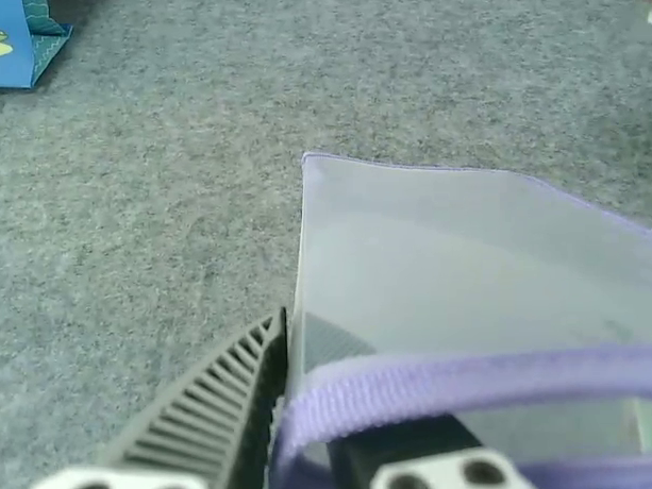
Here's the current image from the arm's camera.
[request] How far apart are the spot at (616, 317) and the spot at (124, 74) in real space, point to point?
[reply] 354 millimeters
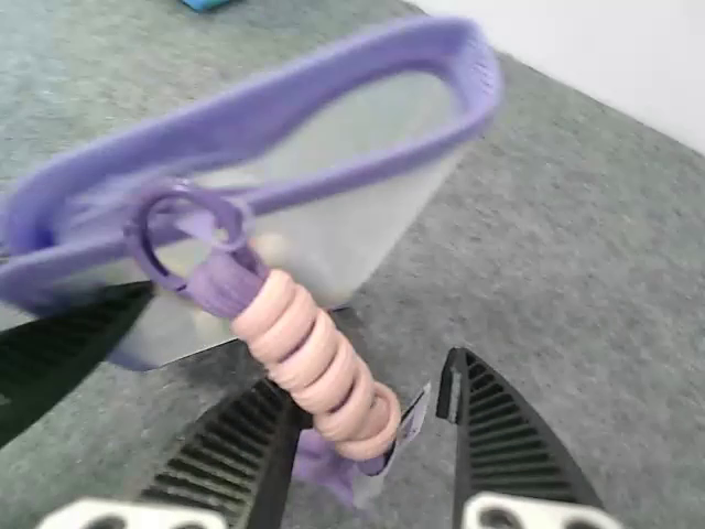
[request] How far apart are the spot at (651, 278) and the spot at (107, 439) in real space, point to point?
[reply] 344 millimeters
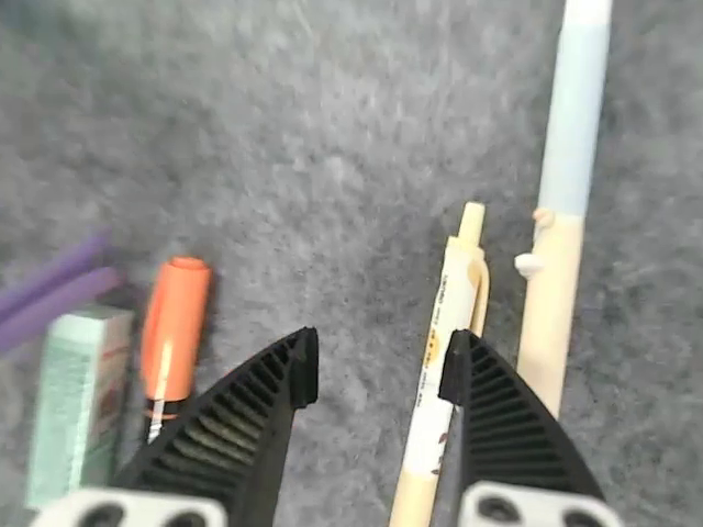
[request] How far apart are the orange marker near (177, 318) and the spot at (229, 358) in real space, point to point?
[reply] 21 millimeters
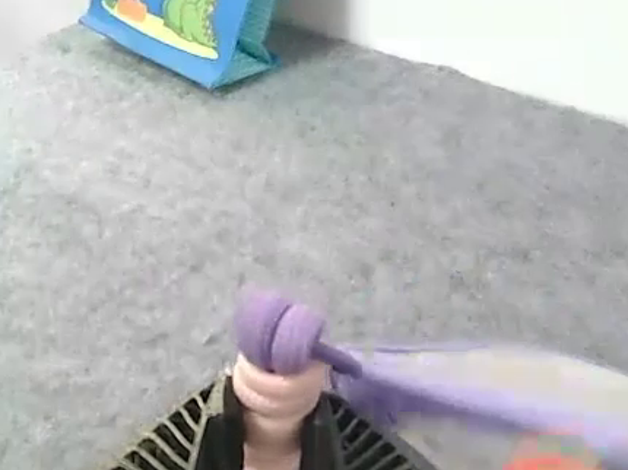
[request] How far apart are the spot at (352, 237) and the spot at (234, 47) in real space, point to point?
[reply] 227 millimeters
